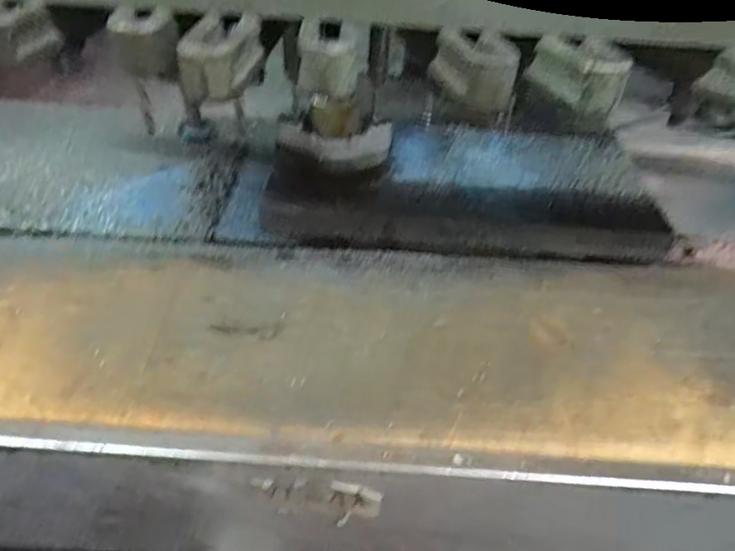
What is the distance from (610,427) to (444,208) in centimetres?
22.0

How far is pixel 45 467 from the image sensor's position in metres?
0.345

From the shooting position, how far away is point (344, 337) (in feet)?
1.349

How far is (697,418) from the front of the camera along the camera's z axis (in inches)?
14.50

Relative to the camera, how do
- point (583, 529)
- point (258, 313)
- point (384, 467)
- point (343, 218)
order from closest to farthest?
point (384, 467)
point (583, 529)
point (258, 313)
point (343, 218)

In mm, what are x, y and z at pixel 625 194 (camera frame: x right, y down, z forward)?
(234, -73, 511)

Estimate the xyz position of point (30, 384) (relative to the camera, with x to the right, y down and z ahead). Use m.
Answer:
(-0.229, 0.074, 0.383)

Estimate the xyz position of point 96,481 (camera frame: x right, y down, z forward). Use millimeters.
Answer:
(-166, 127, 345)

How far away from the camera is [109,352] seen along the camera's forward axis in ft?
1.317

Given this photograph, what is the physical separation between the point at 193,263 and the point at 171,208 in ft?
0.396

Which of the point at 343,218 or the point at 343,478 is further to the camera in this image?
the point at 343,218

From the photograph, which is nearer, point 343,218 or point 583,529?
point 583,529

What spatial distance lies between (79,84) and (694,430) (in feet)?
3.557

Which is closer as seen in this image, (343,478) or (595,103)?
(595,103)

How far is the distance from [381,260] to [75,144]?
0.404 metres

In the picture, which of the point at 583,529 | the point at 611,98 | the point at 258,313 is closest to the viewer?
the point at 611,98

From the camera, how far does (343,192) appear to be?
0.494 m

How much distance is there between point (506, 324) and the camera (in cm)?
41.9

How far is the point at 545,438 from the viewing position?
354mm

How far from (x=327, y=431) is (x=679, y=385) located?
0.796 feet

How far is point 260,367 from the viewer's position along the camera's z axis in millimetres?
393

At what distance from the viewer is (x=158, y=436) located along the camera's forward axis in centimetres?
33.2

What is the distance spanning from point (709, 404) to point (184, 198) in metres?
0.483
